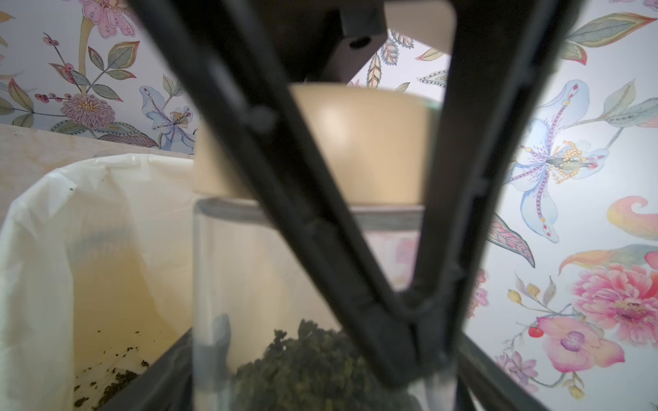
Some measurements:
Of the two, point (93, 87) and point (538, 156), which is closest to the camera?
point (538, 156)
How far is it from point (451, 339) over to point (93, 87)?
786mm
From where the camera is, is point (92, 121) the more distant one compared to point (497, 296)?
yep
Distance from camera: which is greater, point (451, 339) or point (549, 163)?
point (549, 163)
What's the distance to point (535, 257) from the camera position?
439mm
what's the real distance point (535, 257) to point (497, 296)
101mm
